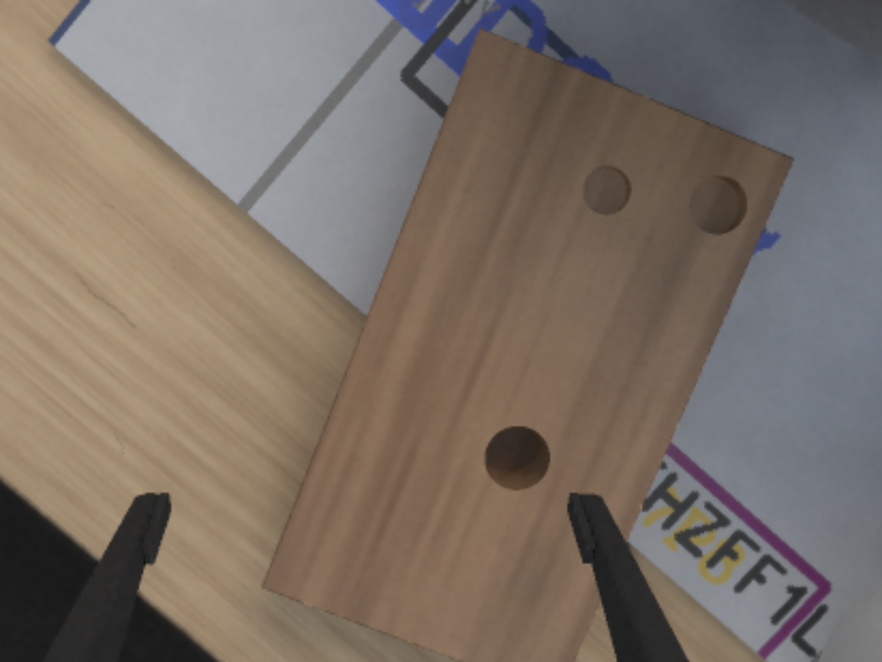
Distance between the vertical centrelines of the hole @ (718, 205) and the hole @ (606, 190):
0.9 inches
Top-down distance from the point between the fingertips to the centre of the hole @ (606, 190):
3.1 inches
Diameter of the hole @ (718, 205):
0.5 inches
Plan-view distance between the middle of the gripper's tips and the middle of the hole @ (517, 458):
1.2 inches
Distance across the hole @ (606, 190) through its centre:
0.4 inches
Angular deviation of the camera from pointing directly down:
6°
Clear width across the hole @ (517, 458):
0.6 inches
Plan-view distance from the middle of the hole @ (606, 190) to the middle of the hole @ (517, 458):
2.4 inches
